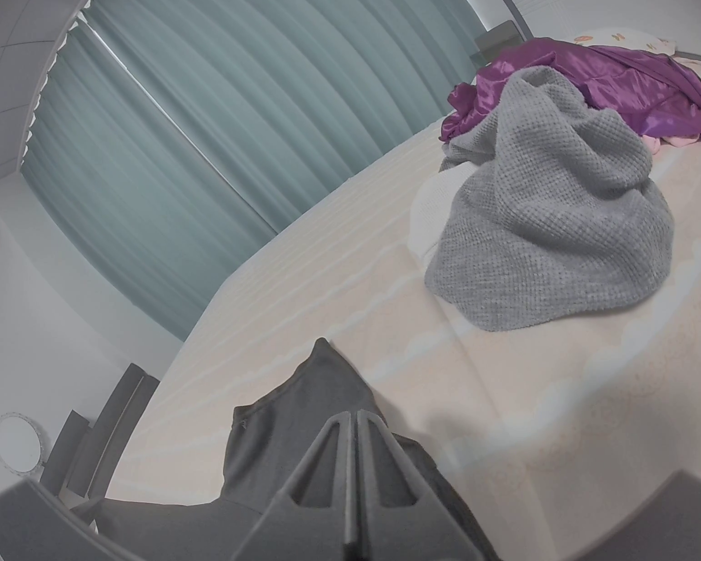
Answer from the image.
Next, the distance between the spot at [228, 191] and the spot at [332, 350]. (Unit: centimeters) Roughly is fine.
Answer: 145 centimeters.
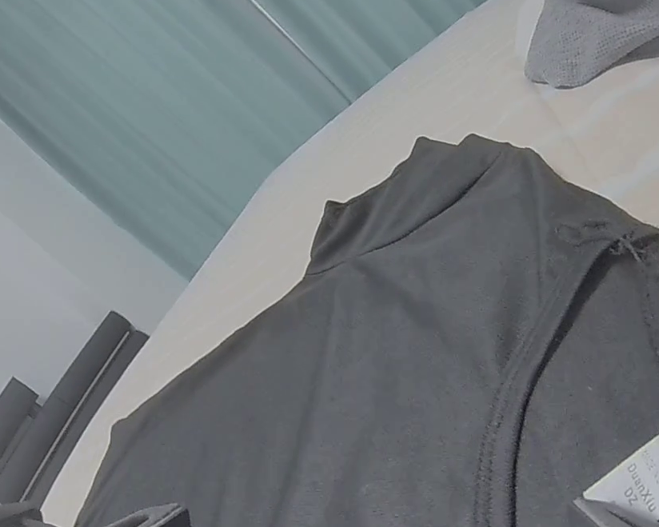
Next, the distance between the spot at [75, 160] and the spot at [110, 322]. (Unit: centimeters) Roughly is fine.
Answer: 97 centimeters.
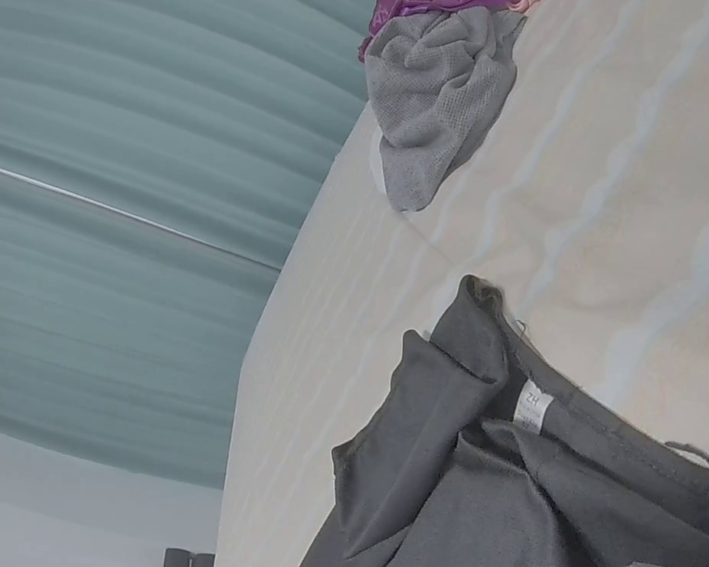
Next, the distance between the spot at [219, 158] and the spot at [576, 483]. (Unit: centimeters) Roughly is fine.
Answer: 168 centimeters.
